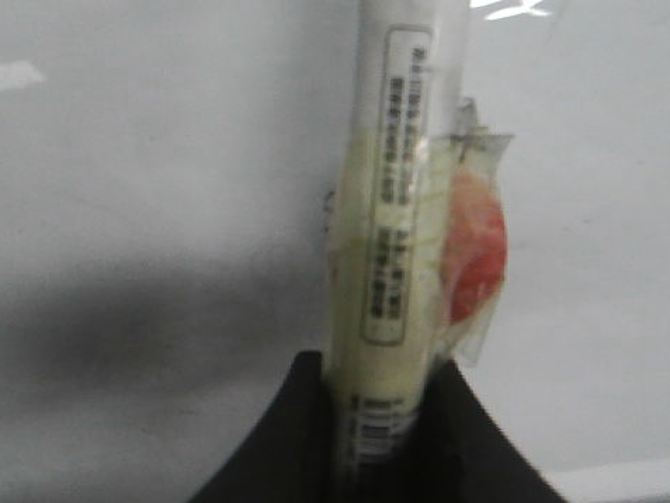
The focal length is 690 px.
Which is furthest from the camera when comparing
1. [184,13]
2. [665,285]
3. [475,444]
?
[665,285]

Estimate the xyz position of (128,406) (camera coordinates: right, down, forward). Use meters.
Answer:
(-0.047, 0.035, 0.164)

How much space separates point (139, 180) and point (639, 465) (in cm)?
13.5

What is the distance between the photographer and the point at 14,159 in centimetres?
14.1

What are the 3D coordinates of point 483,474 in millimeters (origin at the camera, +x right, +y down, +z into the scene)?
(17, 25, 80)

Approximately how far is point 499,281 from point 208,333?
0.235 feet

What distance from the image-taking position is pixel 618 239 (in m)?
0.146

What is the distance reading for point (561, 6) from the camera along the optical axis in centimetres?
12.7

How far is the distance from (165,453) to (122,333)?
33 millimetres

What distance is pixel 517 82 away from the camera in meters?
0.133

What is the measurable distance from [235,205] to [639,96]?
0.277 feet

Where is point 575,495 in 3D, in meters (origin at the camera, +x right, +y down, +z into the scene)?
(0.060, 0.060, 0.174)

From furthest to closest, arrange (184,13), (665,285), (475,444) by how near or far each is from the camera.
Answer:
(665,285)
(184,13)
(475,444)

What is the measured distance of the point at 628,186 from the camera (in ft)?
0.464

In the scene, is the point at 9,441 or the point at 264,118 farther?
the point at 9,441

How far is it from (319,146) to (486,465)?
0.076 meters

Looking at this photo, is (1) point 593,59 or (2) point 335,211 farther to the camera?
(1) point 593,59

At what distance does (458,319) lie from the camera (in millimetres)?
112

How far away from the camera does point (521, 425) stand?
0.544ft

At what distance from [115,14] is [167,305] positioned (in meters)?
0.061

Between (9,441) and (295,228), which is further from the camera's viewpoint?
(9,441)

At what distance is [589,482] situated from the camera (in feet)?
0.567

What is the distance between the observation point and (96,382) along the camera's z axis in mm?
161
